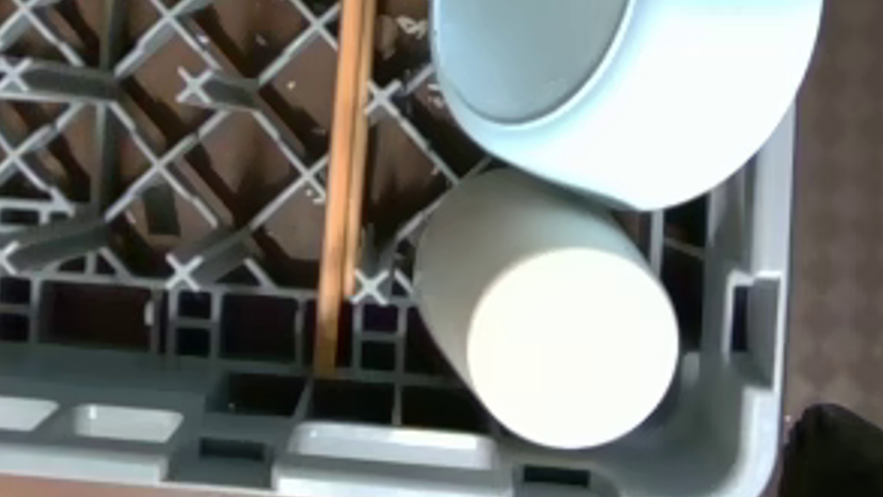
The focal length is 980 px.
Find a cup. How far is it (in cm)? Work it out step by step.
Pixel: (546, 338)
Opposite edges: (455, 374), (631, 242)
Size in the image = √((631 − 455)² + (374 − 242)²) = 220 px
True size ≈ 5.9 cm
Depth = focal length × true size / size in the image = 980 × 5.9 / 220 = 26.3 cm
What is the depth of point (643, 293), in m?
0.261
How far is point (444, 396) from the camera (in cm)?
34.7
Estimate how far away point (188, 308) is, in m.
0.362
